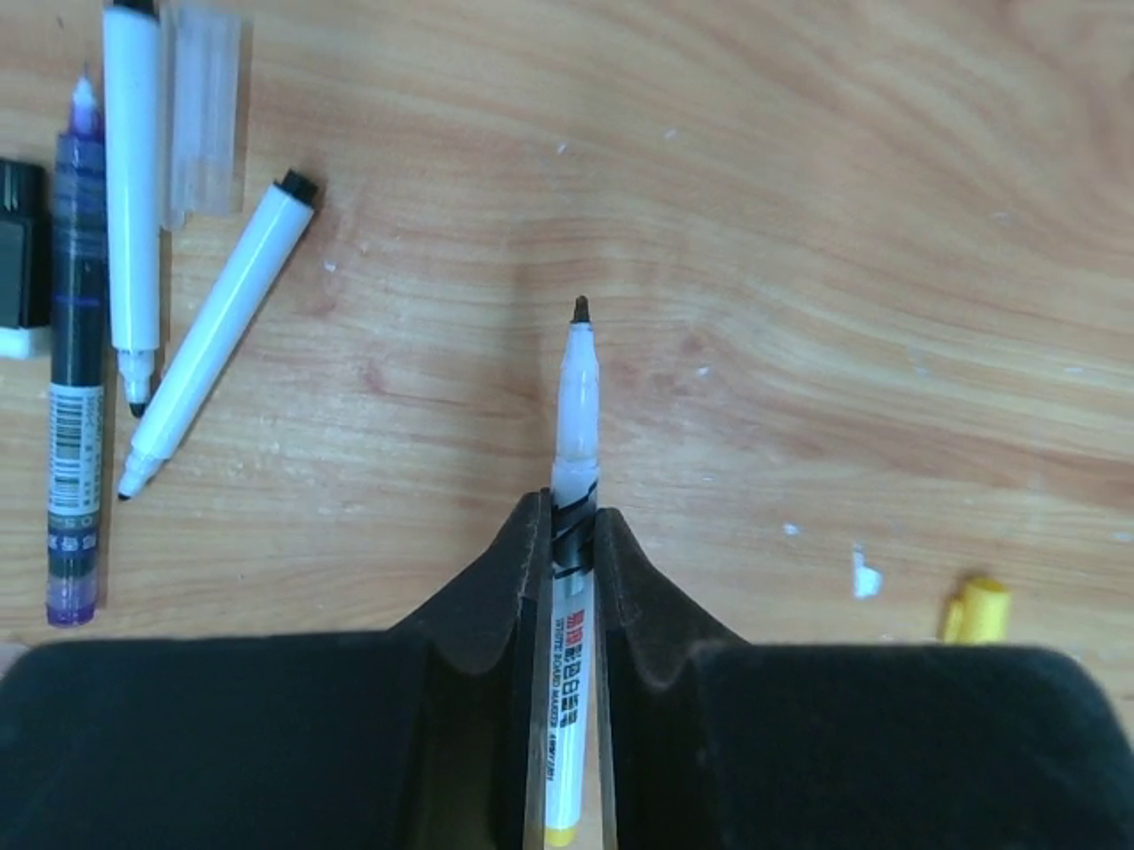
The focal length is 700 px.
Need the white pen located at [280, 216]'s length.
3.3 in.
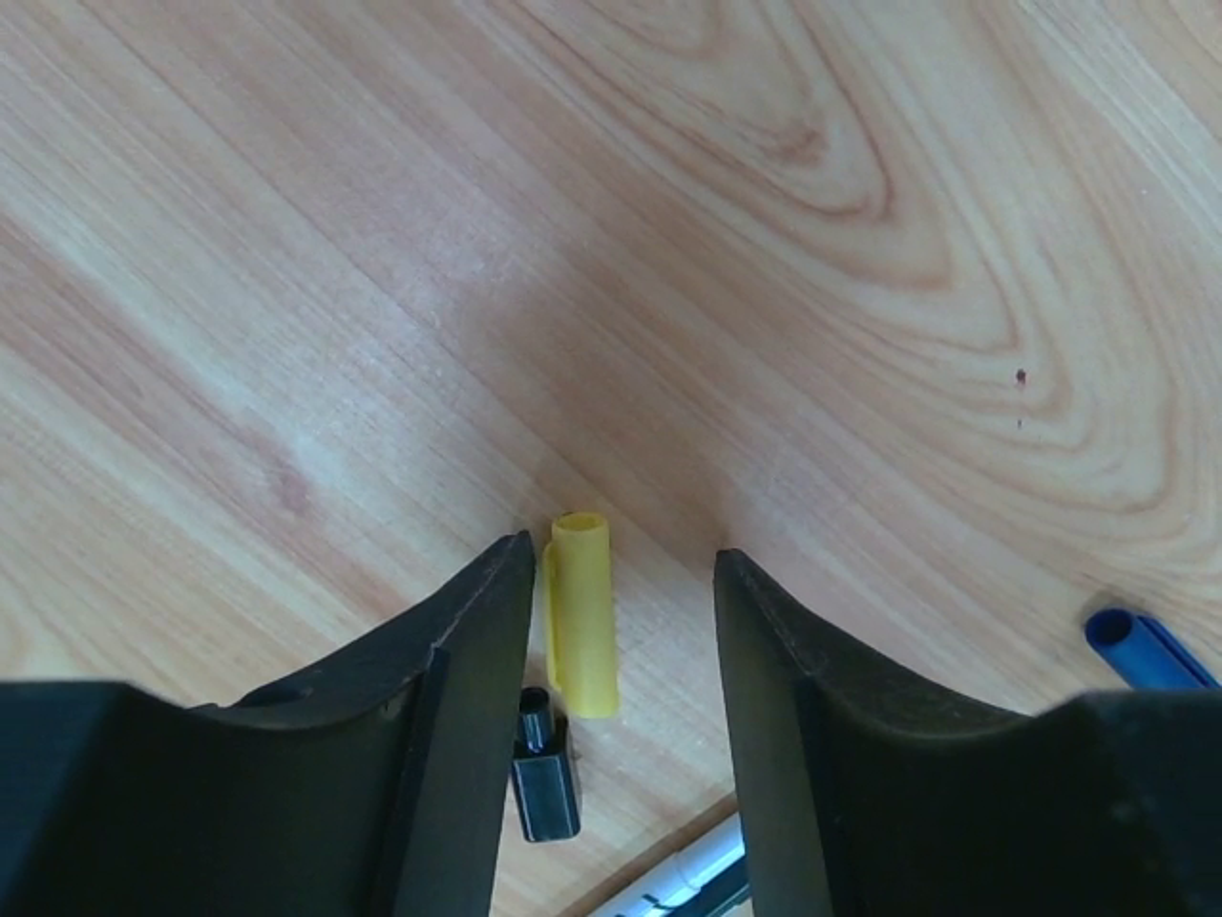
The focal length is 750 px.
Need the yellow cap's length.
1.7 in.
